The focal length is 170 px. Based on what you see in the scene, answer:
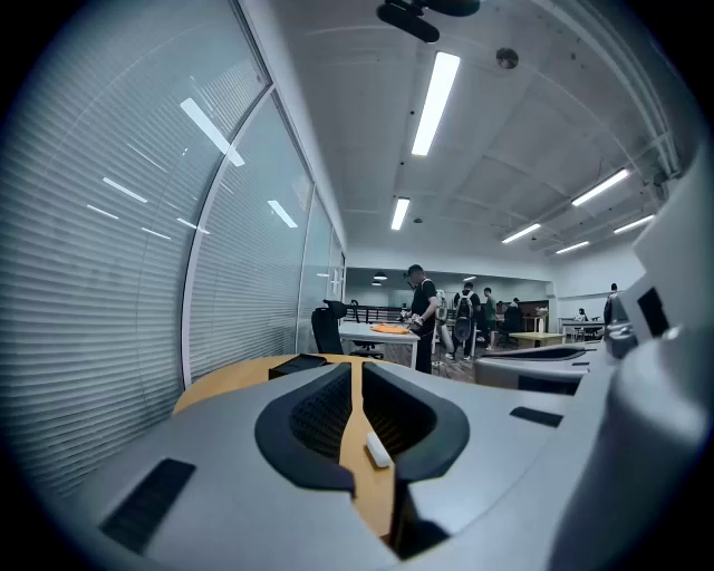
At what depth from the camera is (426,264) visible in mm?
4608

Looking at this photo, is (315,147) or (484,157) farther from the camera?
(484,157)

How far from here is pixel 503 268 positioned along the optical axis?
14.315ft

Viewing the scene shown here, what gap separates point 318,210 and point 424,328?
1981 mm

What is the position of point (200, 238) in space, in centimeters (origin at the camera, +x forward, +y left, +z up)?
(49.9, 59.4, 17.1)

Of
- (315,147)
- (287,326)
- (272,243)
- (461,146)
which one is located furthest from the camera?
(461,146)

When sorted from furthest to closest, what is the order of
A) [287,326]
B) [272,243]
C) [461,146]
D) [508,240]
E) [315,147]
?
1. [508,240]
2. [461,146]
3. [315,147]
4. [287,326]
5. [272,243]

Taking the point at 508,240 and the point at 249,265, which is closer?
the point at 249,265

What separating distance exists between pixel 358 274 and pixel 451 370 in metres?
3.704

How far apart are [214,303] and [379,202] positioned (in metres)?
4.192

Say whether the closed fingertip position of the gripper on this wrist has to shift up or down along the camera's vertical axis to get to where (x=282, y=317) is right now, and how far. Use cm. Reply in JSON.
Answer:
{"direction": "down", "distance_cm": 21.4}

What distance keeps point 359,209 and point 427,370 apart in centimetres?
398.9

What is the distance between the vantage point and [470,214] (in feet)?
13.290

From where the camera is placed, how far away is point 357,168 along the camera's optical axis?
296.5 cm

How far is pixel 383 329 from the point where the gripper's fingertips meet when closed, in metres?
2.078

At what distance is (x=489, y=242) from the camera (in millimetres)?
4417

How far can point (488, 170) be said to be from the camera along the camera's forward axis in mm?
2496

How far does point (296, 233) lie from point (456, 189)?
382.3cm

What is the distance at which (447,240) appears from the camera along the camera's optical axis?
455.3 cm

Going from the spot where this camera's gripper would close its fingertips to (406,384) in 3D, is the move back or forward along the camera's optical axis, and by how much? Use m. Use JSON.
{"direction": "back", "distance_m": 0.038}

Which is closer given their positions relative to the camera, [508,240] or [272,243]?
[272,243]

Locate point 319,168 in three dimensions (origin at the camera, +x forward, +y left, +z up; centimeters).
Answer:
(185.3, 44.7, 142.7)

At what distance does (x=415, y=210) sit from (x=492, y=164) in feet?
7.297

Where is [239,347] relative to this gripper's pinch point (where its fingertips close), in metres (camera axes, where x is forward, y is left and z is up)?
(0.630, 0.608, -0.283)

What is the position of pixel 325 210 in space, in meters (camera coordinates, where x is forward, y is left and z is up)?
(2.276, 0.430, 1.036)

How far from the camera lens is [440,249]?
15.522 ft

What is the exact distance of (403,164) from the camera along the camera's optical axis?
2826 millimetres
